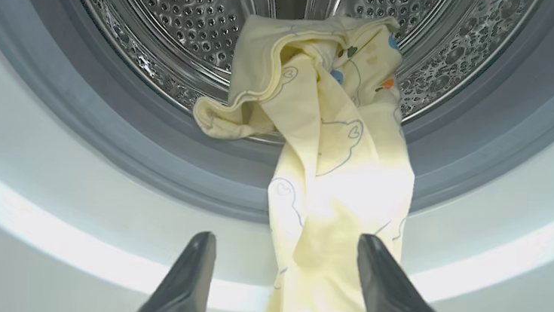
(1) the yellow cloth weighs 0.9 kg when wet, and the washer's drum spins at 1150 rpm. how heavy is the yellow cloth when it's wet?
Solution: 0.9 kg
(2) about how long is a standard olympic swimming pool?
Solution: 50 metres
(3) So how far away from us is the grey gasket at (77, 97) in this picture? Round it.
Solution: Close to 20 centimetres.
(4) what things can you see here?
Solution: there's a metal washer drum, a grey rubber seal, a white rim, a pale yellow patterned cloth and two gripper fingers.
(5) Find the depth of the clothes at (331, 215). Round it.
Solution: It's roughly 23 centimetres from the lens.
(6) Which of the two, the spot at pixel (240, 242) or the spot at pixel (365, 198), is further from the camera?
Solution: The more distant is the spot at pixel (240, 242).
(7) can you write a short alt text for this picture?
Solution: a pale yellow printed cloth hangs out of a washing machine drum above two dark gripper fingers.
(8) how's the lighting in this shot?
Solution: it's bright, with a strong glare that washes out part of the cloth and white streaks on the rim.
